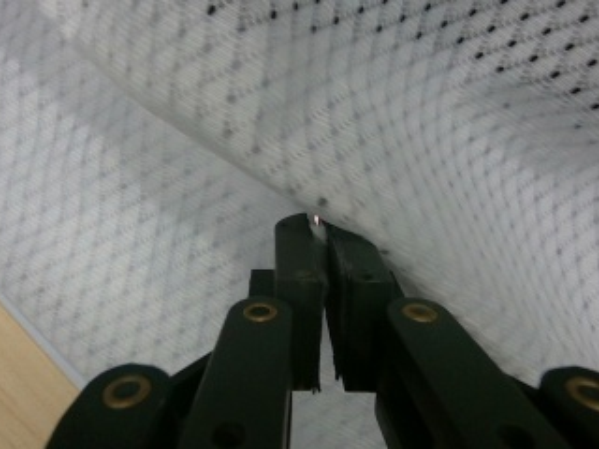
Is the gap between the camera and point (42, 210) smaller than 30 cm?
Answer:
Yep
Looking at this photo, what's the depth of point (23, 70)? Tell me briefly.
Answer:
From the viewpoint of this photo, point (23, 70) is 13.8 cm away.
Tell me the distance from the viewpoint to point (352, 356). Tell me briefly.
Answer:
Relative to the camera, point (352, 356) sits at a depth of 7.7 cm.
